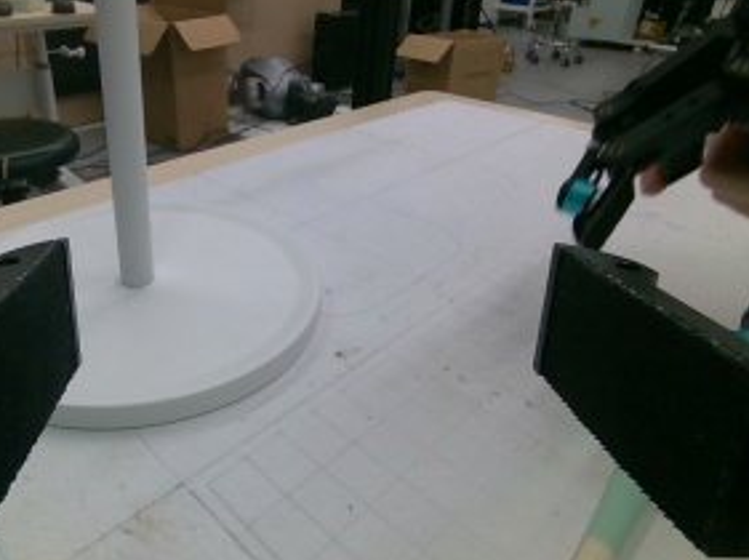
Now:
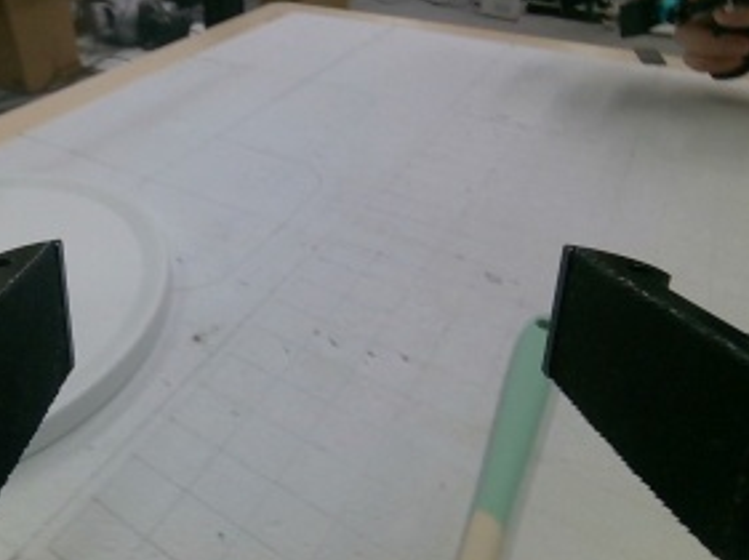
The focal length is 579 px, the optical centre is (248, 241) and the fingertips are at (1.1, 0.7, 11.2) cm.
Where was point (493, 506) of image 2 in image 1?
[606, 538]
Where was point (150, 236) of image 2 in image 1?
[305, 267]
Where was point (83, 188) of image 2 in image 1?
[249, 221]
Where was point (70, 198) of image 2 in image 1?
[238, 228]
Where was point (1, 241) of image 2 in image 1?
[180, 251]
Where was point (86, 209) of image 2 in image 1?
[251, 238]
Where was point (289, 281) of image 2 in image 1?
[425, 323]
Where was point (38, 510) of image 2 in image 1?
[201, 456]
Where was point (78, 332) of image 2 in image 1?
[240, 330]
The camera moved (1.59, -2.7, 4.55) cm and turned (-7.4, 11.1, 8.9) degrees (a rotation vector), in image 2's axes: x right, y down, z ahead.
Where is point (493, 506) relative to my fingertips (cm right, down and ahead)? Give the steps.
Match in image 1: (606, 538)
Lens distortion: small
Corrected for the turn = (606, 538) rotated by (7.4, -11.1, -8.9) degrees = (483, 385)
Parallax in y = 385 - 506 = -121 px
Pixels from centre = 385 - 241 = 144 px
Depth = (focal length · move down - pixels from centre · move ahead) / parallax = (579 · (-2.7) - 144 · 4.55) / (-121) = (-1563.3 - 655.2) / (-121) = -2218.5 / (-121) = 18.3 cm
Right of the camera = (x - centre x) · depth / focal length = (493 - 248) · 18.3 / 579 = 7.7 cm
Down from the camera = (y - centre y) · depth / focal length = (506 - 241) · 18.3 / 579 = 8.4 cm
Offset = (right, down, depth) - fingertips = (7.7, 8.4, 18.3) - (1.1, 0.7, 11.2) = (6.6, 7.7, 7.1) cm
Between the fingers? no
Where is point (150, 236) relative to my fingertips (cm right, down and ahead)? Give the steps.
Match in image 1: (305, 267)
Lens distortion: small
Corrected for the turn = (305, 267) rotated by (7.4, -11.1, -8.9) degrees = (190, 192)
Parallax in y = 192 - 236 = -44 px
Pixels from centre = 192 - 241 = -49 px
Depth = (focal length · move down - pixels from centre · move ahead) / parallax = (579 · (-2.7) - (-49) · 4.55) / (-44) = (-1563.3 - (-222.95)) / (-44) = -1340.35 / (-44) = 30.5 cm
Right of the camera = (x - centre x) · depth / focal length = (150 - 248) · 30.5 / 579 = -5.2 cm
Down from the camera = (y - centre y) · depth / focal length = (236 - 241) · 30.5 / 579 = -0.3 cm
Offset = (right, down, depth) - fingertips = (-5.2, -0.3, 30.5) - (1.1, 0.7, 11.2) = (-6.3, -1.0, 19.3) cm
Between the fingers? no
